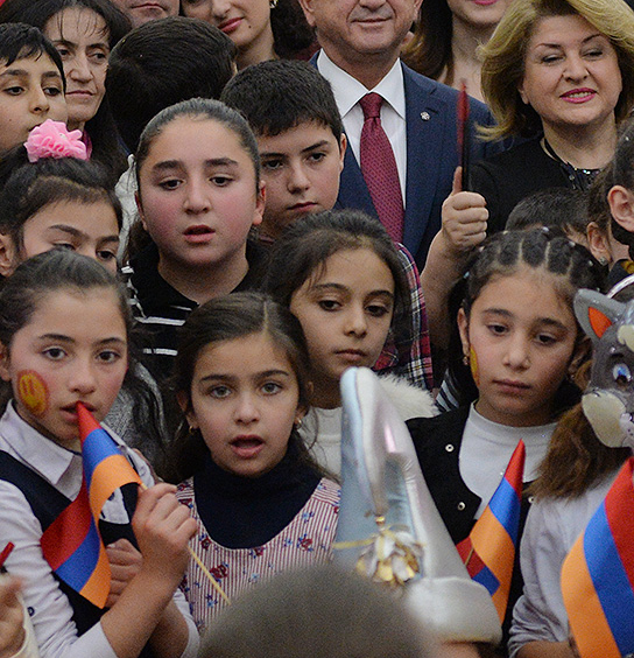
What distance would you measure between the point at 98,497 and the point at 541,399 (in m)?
1.20

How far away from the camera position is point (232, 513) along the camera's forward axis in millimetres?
5979

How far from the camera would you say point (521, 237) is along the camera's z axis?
252 inches

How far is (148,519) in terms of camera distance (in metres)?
5.34

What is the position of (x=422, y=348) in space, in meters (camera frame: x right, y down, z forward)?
(0.21, 0.04, 7.23)

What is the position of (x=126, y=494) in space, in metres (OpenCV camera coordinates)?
(-0.31, 0.27, 5.93)

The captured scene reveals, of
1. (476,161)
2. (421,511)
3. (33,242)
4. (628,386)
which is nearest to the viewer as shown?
(421,511)

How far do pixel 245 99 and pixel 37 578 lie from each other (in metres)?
2.30

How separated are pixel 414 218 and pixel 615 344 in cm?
250

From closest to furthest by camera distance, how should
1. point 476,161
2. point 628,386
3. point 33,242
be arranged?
point 628,386, point 33,242, point 476,161

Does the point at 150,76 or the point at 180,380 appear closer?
the point at 180,380

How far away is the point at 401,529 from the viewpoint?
432 cm

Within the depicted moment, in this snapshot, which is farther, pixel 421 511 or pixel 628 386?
pixel 628 386

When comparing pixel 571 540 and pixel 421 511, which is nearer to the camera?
pixel 421 511

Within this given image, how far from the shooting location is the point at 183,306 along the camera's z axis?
701 centimetres

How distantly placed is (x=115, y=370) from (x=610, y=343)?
0.85 meters

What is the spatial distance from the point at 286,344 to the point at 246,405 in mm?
192

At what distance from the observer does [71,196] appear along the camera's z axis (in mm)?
6885

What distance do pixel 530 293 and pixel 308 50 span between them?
4303 millimetres

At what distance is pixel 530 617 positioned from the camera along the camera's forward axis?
18.9ft

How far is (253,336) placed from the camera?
20.0 feet

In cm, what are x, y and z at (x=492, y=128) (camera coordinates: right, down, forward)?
(39, -44, 810)

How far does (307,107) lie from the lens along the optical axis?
757cm
